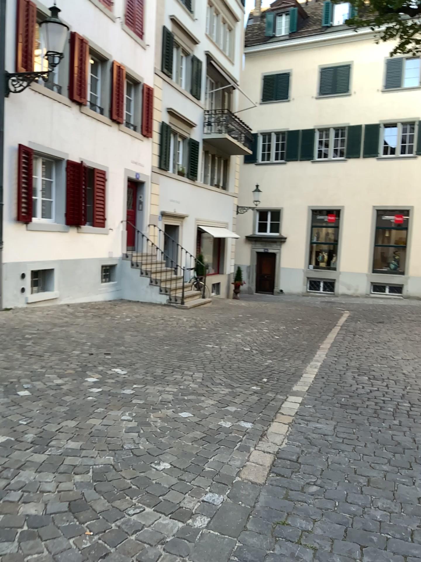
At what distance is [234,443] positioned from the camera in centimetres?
303

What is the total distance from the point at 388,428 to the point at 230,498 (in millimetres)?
1586

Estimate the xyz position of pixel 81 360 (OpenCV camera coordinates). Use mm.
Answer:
(-1327, 879, 4848)

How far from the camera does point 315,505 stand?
7.79 ft

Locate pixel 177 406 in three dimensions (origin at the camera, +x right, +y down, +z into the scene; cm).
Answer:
(-25, 102, 366)

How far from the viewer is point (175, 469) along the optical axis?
2.61 meters

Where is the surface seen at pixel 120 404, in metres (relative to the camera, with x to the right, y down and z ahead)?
(-0.69, 0.99, 3.62)

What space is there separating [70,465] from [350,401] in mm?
2437

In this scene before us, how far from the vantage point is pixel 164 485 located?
2439 mm

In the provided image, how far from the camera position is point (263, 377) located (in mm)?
4672

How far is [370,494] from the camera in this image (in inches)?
98.0

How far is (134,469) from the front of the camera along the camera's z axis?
2564 mm

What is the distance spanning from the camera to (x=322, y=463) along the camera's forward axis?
2.85m

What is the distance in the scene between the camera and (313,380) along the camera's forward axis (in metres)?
4.67

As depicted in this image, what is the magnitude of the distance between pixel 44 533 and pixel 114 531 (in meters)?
0.29
